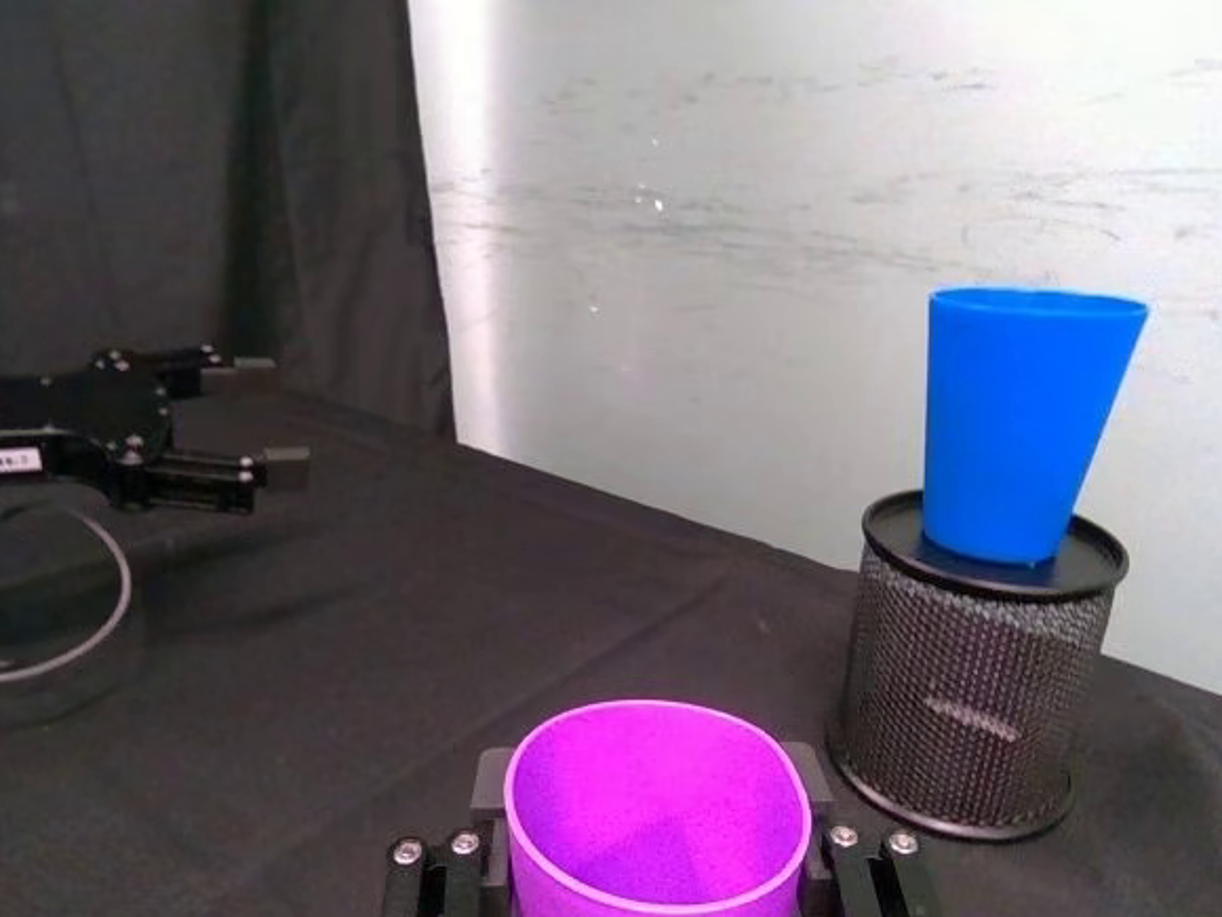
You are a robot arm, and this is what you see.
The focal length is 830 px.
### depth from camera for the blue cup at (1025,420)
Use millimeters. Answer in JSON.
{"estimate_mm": 247}

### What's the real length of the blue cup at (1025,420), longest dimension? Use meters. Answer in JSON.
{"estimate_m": 0.095}

